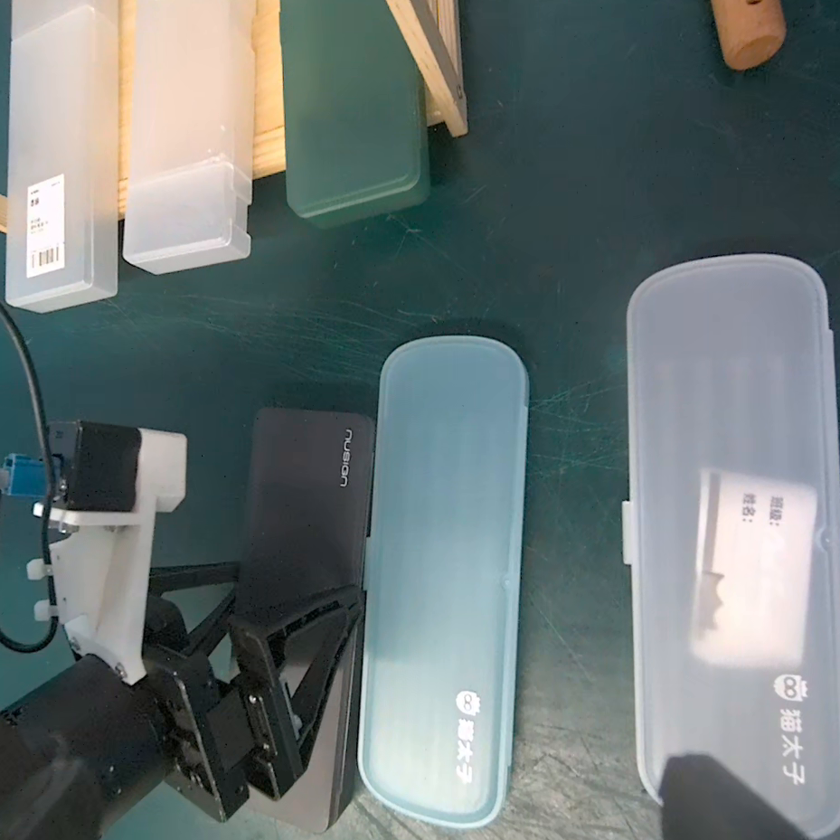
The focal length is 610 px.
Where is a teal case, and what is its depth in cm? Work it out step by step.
Location: (452, 391)
Endpoints: (367, 577), (518, 585)
Size in pixels = sqrt((518 - 367)^2 + (585 - 577)^2) = 151 px
Real size: about 7.4 cm
Depth = focal length * real size / size in pixels = 610 * 7.4 / 151 = 29.9 cm
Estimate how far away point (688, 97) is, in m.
0.281
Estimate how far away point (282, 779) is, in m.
0.248
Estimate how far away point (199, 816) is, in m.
0.356
